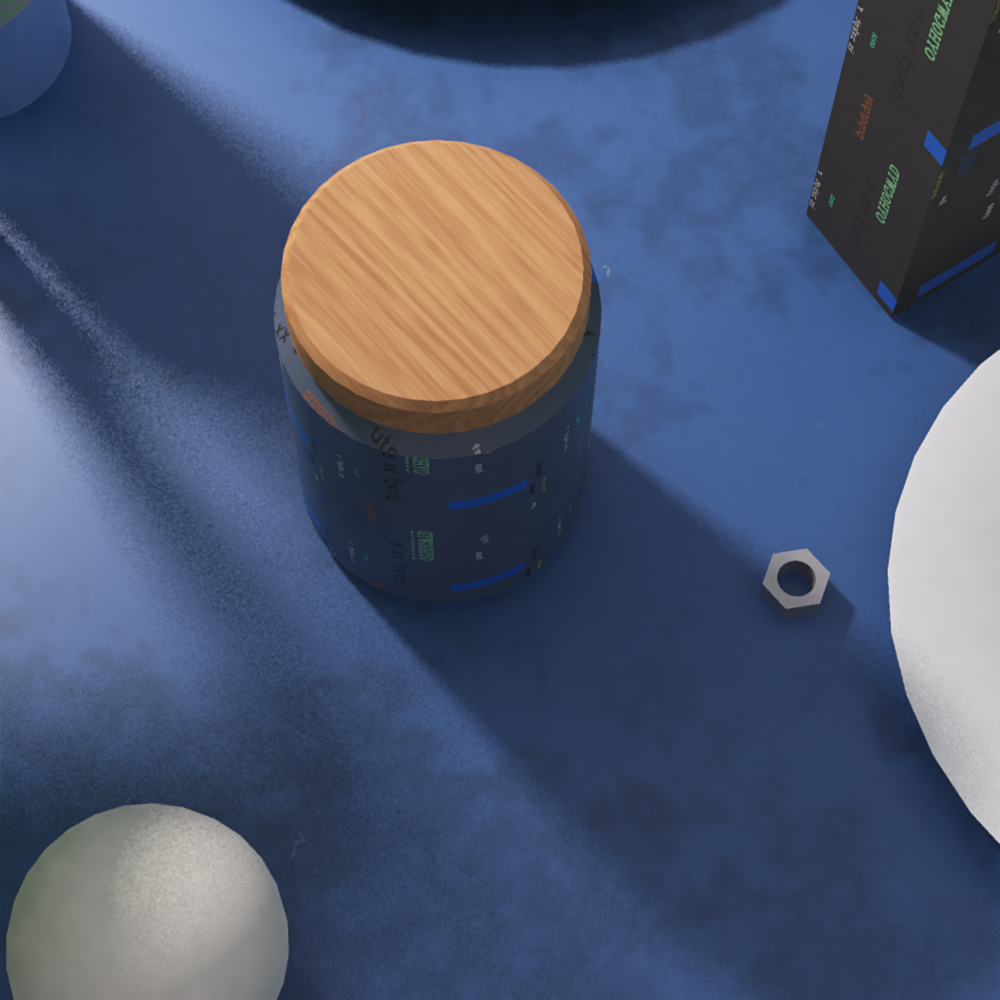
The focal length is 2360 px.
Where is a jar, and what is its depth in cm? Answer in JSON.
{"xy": [439, 367], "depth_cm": 53.1}
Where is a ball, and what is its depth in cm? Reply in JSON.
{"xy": [148, 913], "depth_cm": 53.2}
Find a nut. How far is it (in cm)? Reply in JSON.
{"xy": [802, 567], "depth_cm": 63.3}
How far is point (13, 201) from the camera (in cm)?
68.3
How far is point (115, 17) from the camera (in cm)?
70.9
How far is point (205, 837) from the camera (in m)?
0.55
